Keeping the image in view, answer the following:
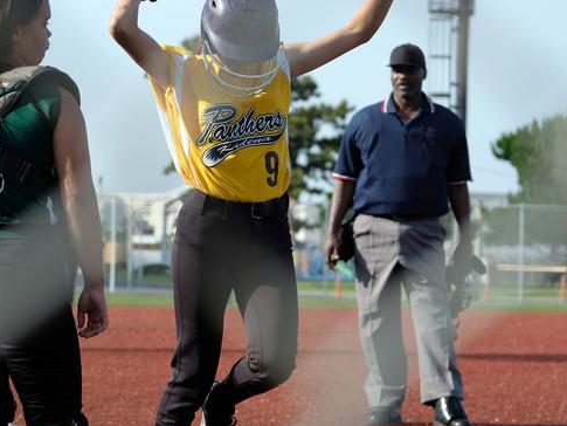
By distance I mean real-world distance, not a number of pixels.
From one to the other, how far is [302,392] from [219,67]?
5111mm

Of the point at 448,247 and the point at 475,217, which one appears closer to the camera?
the point at 448,247

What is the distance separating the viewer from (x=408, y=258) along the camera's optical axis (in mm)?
6620

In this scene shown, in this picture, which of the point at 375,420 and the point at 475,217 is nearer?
the point at 375,420

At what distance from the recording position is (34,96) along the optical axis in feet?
10.5

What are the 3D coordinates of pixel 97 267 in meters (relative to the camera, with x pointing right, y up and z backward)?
(-0.48, -0.14, -3.31)

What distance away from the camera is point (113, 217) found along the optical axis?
24571mm

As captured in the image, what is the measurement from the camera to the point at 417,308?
670 cm

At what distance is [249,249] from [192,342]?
1.13 feet

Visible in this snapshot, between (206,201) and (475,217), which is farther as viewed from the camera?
(475,217)

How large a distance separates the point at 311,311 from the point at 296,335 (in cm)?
1688

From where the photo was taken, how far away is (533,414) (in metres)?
7.65

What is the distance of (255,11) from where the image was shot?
374cm

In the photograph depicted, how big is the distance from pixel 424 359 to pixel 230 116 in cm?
304

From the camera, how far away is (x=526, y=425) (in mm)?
7124

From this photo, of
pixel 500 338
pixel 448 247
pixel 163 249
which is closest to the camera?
pixel 500 338

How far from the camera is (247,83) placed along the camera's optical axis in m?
3.90

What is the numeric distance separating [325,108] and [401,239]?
85.7 feet

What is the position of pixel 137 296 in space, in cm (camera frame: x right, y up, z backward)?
(-304, -174, -2653)

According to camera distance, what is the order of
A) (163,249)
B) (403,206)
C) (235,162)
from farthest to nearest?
(163,249) → (403,206) → (235,162)

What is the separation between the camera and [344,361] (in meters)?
11.5

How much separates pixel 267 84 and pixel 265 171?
0.88 feet

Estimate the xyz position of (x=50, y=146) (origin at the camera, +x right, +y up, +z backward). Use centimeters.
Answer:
(-59, 17, -324)
